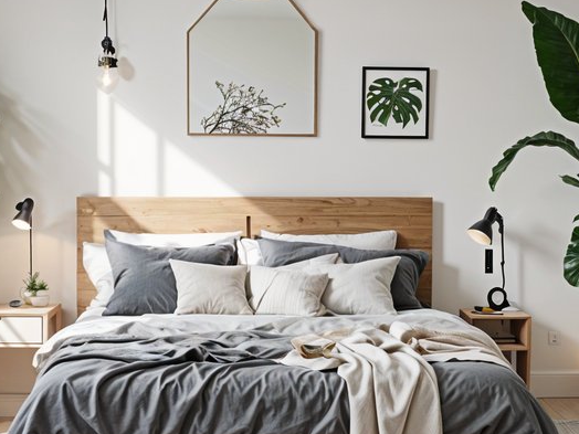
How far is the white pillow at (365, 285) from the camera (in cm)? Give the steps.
Endpoints: (322, 300), (393, 300)
Actual size ~ 33.0 cm
Apparent size = 393 - 322 = 71 px
Focal length ~ 1060 px
Distance = focal length * actual size / apparent size = 1060 * 33.0 / 71 = 492.7 cm
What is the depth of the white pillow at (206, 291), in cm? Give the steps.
Endpoints: (169, 261), (252, 313)
Actual size ~ 44.9 cm
Apparent size = sqrt((252 - 169)**2 + (313 - 261)**2) = 98 px
Distance = focal length * actual size / apparent size = 1060 * 44.9 / 98 = 485.7 cm
